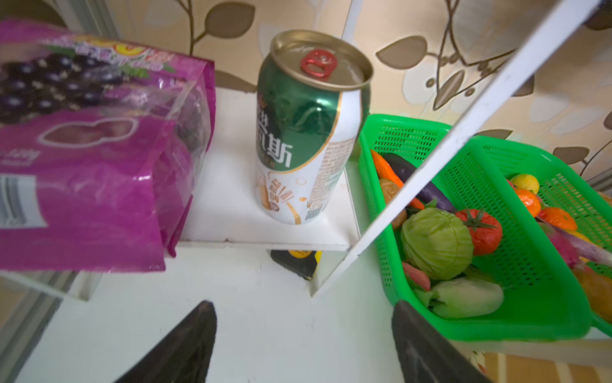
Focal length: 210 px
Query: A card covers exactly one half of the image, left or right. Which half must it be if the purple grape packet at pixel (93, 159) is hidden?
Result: left
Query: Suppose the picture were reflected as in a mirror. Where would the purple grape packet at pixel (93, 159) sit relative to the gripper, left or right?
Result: right
